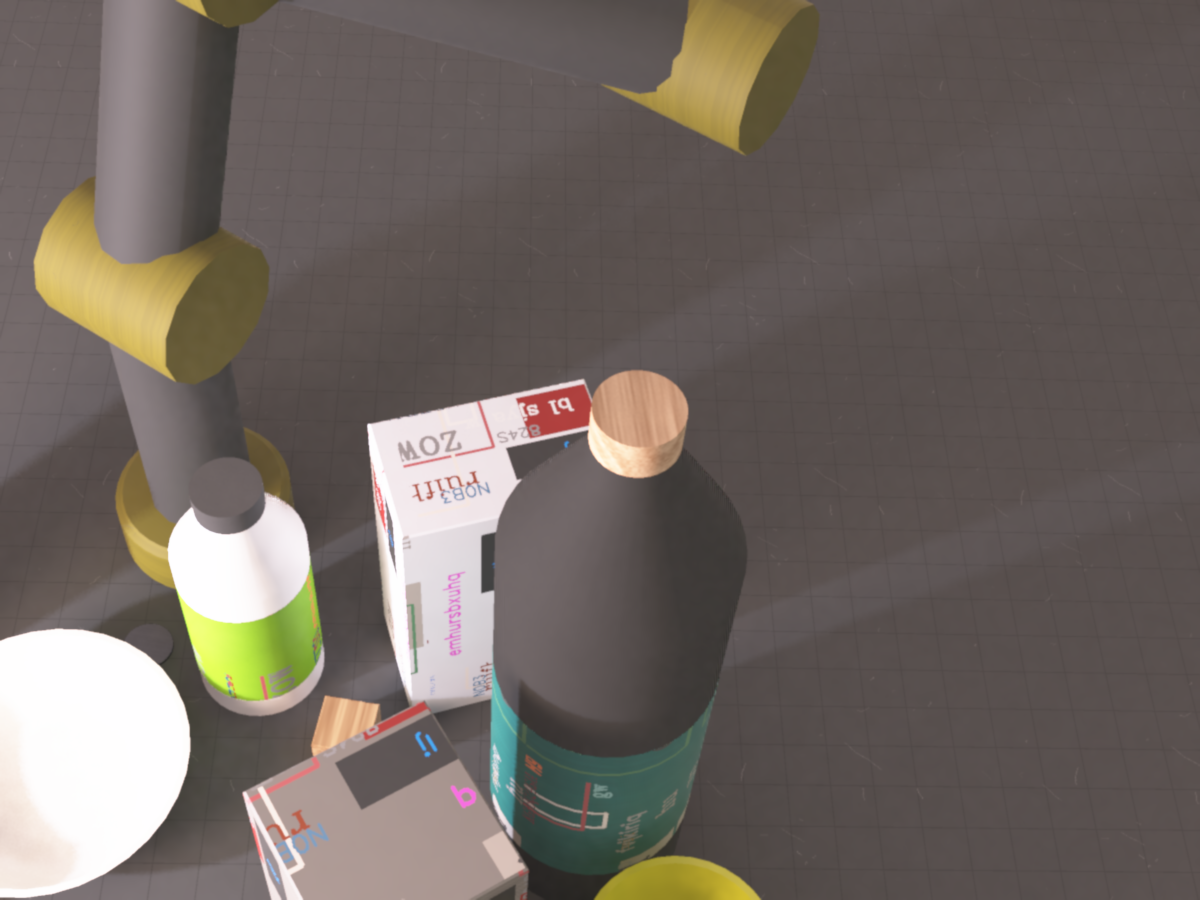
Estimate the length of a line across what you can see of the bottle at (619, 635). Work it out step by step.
Actual size ≈ 8.4 cm
Endpoints: (493, 632), (728, 638)
Size in the image = √((728 − 493)² + (638 − 632)²) = 235 px
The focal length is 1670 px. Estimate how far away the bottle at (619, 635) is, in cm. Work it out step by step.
Depth = focal length × actual size ÷ size in the image = 1670 × 8.4 ÷ 235 = 59.7 cm
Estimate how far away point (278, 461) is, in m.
0.831
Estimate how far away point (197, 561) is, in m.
0.699
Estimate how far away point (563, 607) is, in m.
0.551
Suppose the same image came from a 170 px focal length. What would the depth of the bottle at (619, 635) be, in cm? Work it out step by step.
Depth = focal length × actual size ÷ size in the image = 170 × 8.4 ÷ 235 = 6.1 cm
